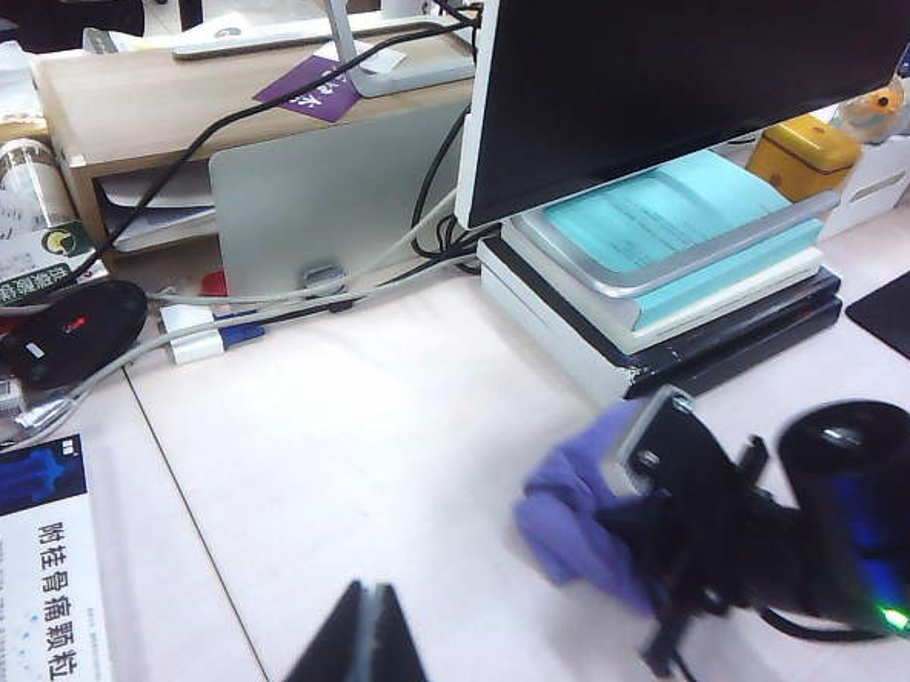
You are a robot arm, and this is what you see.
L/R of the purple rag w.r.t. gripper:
Right
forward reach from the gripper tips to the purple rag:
264 mm
